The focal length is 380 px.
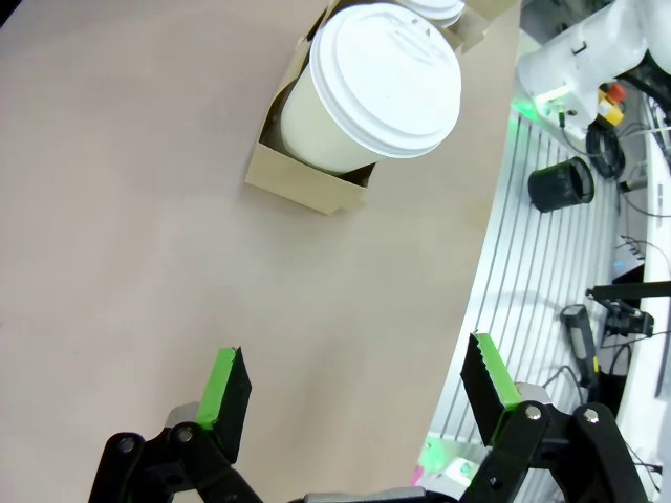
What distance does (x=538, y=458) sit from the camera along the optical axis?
0.084m

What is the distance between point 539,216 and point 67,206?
707 millimetres

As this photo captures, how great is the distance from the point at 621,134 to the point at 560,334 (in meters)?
0.592

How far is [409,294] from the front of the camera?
1.200 ft

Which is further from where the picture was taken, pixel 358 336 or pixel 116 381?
pixel 358 336

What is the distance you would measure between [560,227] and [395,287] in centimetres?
48.3

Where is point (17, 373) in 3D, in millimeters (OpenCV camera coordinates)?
(-282, 103, 240)

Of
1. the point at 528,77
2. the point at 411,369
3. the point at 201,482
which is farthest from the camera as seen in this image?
the point at 528,77

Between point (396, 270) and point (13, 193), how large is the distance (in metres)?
0.377

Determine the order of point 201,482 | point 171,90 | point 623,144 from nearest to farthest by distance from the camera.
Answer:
point 201,482 < point 171,90 < point 623,144

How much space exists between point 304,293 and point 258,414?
0.376 ft

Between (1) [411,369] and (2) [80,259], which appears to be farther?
(1) [411,369]

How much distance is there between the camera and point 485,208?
1.345 feet

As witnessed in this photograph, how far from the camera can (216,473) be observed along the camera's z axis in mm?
76

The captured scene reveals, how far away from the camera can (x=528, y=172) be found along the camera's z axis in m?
0.631

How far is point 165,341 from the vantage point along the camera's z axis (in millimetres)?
290

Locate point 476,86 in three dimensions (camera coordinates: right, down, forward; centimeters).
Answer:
(18.1, -21.9, 43.1)

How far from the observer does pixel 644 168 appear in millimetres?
726

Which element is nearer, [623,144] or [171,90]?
[171,90]

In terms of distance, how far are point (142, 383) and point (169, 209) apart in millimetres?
150

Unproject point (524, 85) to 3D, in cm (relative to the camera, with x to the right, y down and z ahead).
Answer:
(37.8, -34.3, 64.1)

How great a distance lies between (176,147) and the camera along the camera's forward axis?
309 millimetres

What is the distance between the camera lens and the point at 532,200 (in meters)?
0.625
